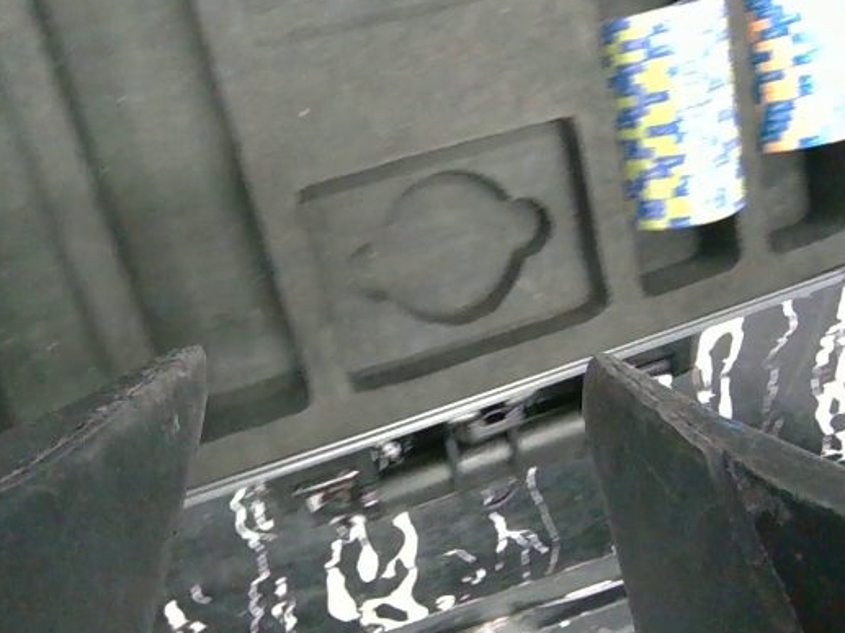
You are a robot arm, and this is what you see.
- lateral correction for the yellow-blue roll at [667, 58]: Right 0.08 metres.
- the yellow-blue roll at [667, 58] offset from fingertips along pointing direction: 0.10 metres.
